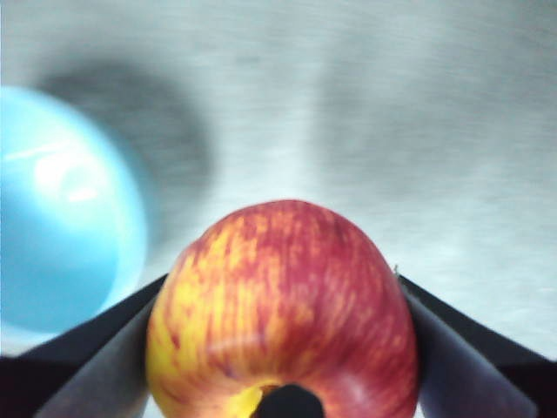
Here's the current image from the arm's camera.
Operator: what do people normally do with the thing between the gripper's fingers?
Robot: eat it as a snack
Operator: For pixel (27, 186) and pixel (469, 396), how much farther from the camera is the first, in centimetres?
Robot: 14.6 centimeters
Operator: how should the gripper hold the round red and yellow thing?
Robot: gently, so it doesn't bruise
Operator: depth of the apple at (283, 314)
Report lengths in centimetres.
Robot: 7.9 centimeters
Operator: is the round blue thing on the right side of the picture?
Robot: no, it's on the left.
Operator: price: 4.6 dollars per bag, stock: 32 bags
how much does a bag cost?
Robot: 4.6 dollars
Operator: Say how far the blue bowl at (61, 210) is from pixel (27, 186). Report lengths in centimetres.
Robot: 2.3 centimeters
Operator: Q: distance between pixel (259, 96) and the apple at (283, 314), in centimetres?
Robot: 15.2 centimeters
